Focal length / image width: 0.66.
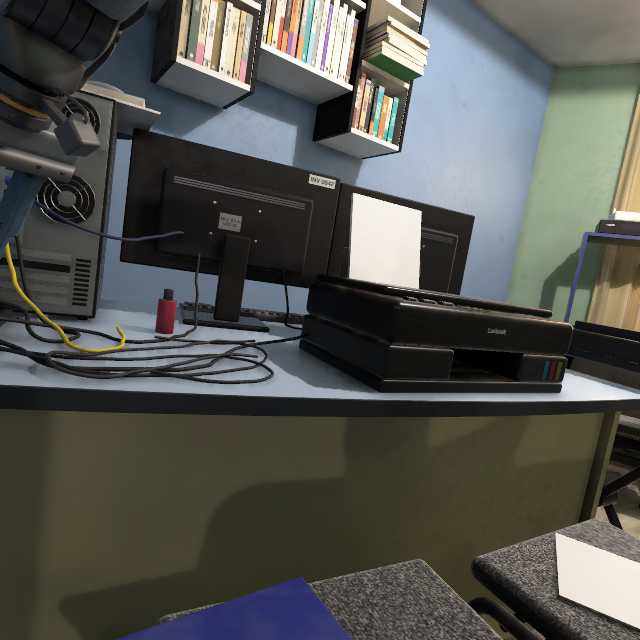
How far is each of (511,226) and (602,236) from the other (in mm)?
561

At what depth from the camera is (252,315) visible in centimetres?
120.4

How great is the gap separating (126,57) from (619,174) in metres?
2.641

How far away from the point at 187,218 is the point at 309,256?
1.014 ft

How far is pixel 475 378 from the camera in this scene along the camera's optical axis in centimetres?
76.5

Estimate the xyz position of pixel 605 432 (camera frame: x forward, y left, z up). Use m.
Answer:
(1.070, -0.705, -0.278)

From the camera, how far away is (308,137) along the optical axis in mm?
1829

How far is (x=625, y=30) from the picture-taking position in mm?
2223

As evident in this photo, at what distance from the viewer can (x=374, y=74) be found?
1.686 m

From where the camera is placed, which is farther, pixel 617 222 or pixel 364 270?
pixel 617 222

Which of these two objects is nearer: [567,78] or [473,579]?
[473,579]

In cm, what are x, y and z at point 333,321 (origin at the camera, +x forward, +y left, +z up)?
(78.5, -2.4, -0.3)

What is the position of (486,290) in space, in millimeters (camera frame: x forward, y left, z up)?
(2702, -1039, 184)

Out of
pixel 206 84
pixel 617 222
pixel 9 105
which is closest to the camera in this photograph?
pixel 9 105

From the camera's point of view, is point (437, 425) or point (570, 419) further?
point (570, 419)

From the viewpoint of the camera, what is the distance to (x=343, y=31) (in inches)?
62.17

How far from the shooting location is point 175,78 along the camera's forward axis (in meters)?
1.400

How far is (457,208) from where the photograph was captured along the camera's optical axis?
7.936 ft

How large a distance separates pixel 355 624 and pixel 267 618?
0.403 ft

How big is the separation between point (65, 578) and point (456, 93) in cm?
249.7

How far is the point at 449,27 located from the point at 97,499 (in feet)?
8.159

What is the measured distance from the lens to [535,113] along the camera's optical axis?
265.1cm

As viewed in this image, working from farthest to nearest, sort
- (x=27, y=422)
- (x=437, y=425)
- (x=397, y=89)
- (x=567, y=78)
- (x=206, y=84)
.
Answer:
(x=567, y=78) → (x=397, y=89) → (x=206, y=84) → (x=437, y=425) → (x=27, y=422)
